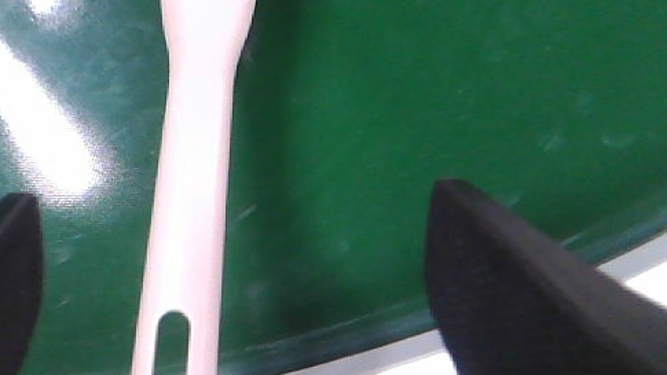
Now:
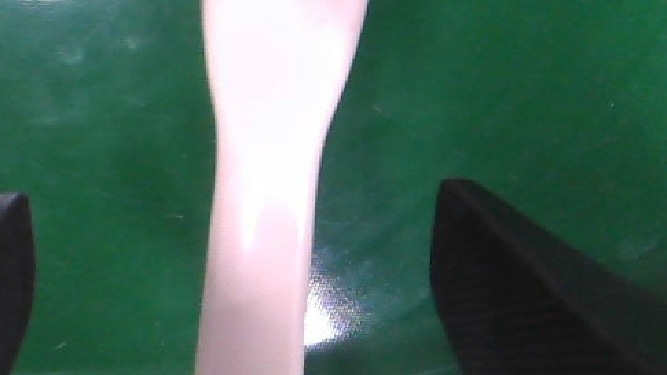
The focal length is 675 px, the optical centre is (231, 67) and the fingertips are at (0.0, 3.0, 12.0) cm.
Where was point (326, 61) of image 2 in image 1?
[229, 11]
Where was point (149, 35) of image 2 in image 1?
[135, 55]
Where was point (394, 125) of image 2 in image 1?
[307, 112]
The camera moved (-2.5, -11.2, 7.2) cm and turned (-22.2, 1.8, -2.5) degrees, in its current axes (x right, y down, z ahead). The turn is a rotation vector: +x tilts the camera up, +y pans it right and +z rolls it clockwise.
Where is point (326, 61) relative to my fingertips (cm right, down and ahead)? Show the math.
Match in image 1: (229, 11)
Lens distortion: small
Without the rotation = (229, 11) rotated by (22.2, -1.8, 2.5) degrees = (215, -277)
Parallax in y = -277 - 61 = -338 px
Pixels from centre = -277 - 67 = -344 px
Depth = (focal length × move down - pixels from centre × move ahead) / parallax = (675 × (-11.2) - (-344) × 7.2) / (-338) = (-7560 - (-2476.8)) / (-338) = -5083.2 / (-338) = 15.0 cm
Right of the camera = (x - centre x) × depth / focal length = (326 - 231) × 15.0 / 675 = 2.1 cm
Down from the camera = (y - centre y) × depth / focal length = (61 - 67) × 15.0 / 675 = -0.1 cm
Offset = (right, down, depth) - fingertips = (2.1, -0.1, 15.0) - (0.0, 3.0, 12.0) = (2.1, -3.1, 3.0) cm
Between the fingers? no
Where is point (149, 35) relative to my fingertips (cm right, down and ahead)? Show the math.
Match in image 1: (135, 55)
Lens distortion: small
Without the rotation = (135, 55) rotated by (22.2, -1.8, 2.5) degrees = (110, -229)
Parallax in y = -229 - 35 = -264 px
Pixels from centre = -229 - 67 = -296 px
Depth = (focal length × move down - pixels from centre × move ahead) / parallax = (675 × (-11.2) - (-296) × 7.2) / (-264) = (-7560 - (-2131.2)) / (-264) = -5428.8 / (-264) = 20.6 cm
Right of the camera = (x - centre x) × depth / focal length = (149 - 231) × 20.6 / 675 = -2.5 cm
Down from the camera = (y - centre y) × depth / focal length = (35 - 67) × 20.6 / 675 = -1.0 cm
Offset = (right, down, depth) - fingertips = (-2.5, -1.0, 20.6) - (0.0, 3.0, 12.0) = (-2.5, -4.0, 8.6) cm
Between the fingers? no
